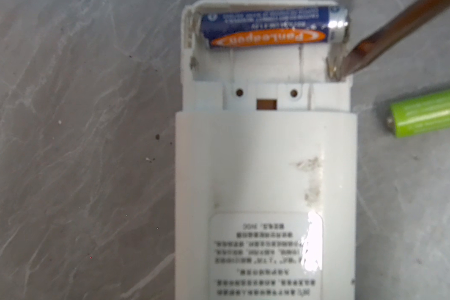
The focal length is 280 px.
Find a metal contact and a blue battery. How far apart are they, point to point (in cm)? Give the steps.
Metal contact: pixel (335, 64), depth ≈ 8.8 cm
Blue battery: pixel (269, 28), depth ≈ 8.5 cm
Difference across the image ≈ 2.2 cm
Depth difference = 8.8 − 8.5 = 0.3 cm
Straight-line distance = √(difference across the image² + depth difference²) = √(2.2² + 0.3²) = 2.2 cm
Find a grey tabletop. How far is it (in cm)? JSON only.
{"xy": [1, 129], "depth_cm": 14.8}
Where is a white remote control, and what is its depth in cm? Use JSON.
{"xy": [265, 195], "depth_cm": 8.0}
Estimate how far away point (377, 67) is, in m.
0.093
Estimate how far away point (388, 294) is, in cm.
9.4
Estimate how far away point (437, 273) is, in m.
0.090
